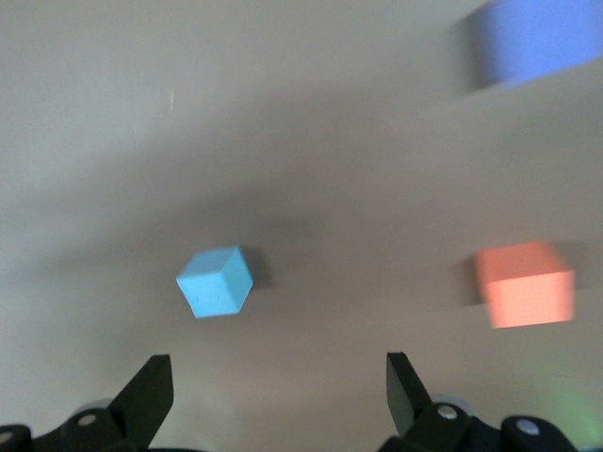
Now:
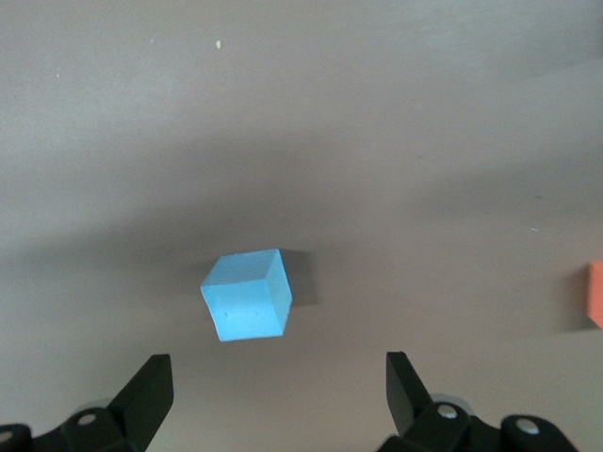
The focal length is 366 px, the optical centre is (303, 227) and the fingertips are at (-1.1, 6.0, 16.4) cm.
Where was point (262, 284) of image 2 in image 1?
[219, 277]
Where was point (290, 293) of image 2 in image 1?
[250, 279]
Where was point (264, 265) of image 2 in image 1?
[223, 261]
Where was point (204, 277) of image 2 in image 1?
[180, 271]
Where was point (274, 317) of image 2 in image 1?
[231, 300]
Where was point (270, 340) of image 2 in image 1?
[233, 316]
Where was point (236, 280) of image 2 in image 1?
[201, 274]
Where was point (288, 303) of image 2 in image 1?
[248, 287]
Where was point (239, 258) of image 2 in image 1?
[208, 255]
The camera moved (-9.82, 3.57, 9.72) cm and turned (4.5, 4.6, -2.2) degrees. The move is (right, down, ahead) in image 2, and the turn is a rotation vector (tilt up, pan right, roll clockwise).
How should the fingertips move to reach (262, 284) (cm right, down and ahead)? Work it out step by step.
Same point in image 1: (219, 277)
Lens distortion: small
Without the rotation = (219, 277) rotated by (-4.5, -4.6, 2.2) degrees = (183, 304)
Shift in x = 183 - 262 = -79 px
Pixels from centre = 183 - 303 = -120 px
Depth = (focal length · move right - pixels from centre · move ahead) / shift = (366 · (-9.82) - (-120) · 9.72) / (-79) = (-3594.12 - (-1166.4)) / (-79) = -2427.72 / (-79) = 30.7 cm
Right of the camera = (x - centre x) · depth / focal length = (262 - 303) · 30.7 / 366 = -3.4 cm
Down from the camera = (y - centre y) · depth / focal length = (284 - 227) · 30.7 / 366 = 4.8 cm
From the fingertips = (right, down, depth) - fingertips = (-3.4, 4.8, 30.7) - (-1.1, 6.0, 16.4) = (-2.3, -1.2, 14.3) cm
Would closing now pinch that exact spot? no
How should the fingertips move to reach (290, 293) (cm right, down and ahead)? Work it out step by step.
Same point in image 1: (250, 279)
Lens distortion: small
Without the rotation = (250, 279) rotated by (-4.5, -4.6, 2.2) degrees = (216, 307)
Shift in x = 216 - 290 = -74 px
Pixels from centre = 216 - 303 = -87 px
Depth = (focal length · move right - pixels from centre · move ahead) / shift = (366 · (-9.82) - (-87) · 9.72) / (-74) = (-3594.12 - (-845.64)) / (-74) = -2748.48 / (-74) = 37.1 cm
Right of the camera = (x - centre x) · depth / focal length = (290 - 303) · 37.1 / 366 = -1.3 cm
Down from the camera = (y - centre y) · depth / focal length = (293 - 227) · 37.1 / 366 = 6.7 cm
From the fingertips = (right, down, depth) - fingertips = (-1.3, 6.7, 37.1) - (-1.1, 6.0, 16.4) = (-0.2, 0.7, 20.7) cm
Would closing now pinch that exact spot? no
